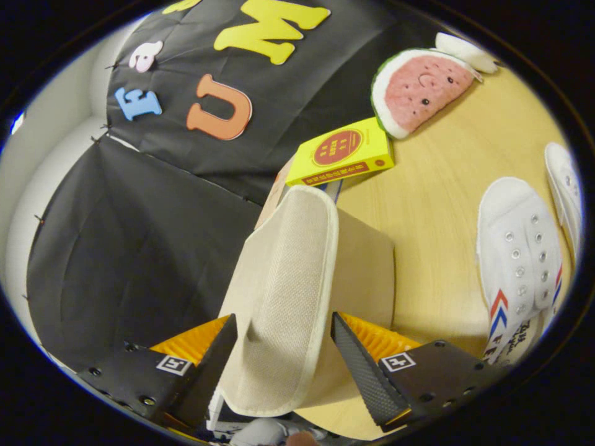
Depth difference? the spot at pixel (381,131) vs. the spot at pixel (199,334).

26.2 centimeters

Depth difference? the spot at pixel (241,213) vs. the spot at pixel (426,241).

77.2 centimeters

Depth difference? the spot at pixel (230,194) vs. the spot at pixel (380,179).

63.3 centimeters

Say the depth of the spot at pixel (225,203).

97.6 centimeters

How far does the spot at pixel (225,203) sit from the spot at pixel (426,241)?

93.8 centimeters

Using depth, how far is the spot at pixel (230,194) from the spot at pixel (241,213)?

13.1 centimeters

